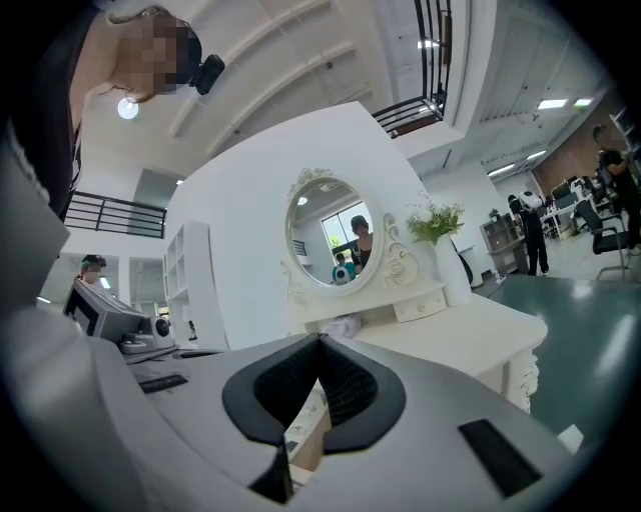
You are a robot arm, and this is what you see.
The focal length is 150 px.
Operator: depth check: the spot at (448, 275) vs the spot at (182, 302), which is farther
Robot: the spot at (182, 302)
Operator: how far apart the spot at (413, 182) and the spot at (258, 334)
Robot: about 49.5 inches
Operator: Tell me the distance from the viewpoint to the spot at (413, 182).
Robot: about 22.8 inches
Operator: Of the spot at (210, 249) and the spot at (435, 192), which has the smaller depth?
Robot: the spot at (210, 249)
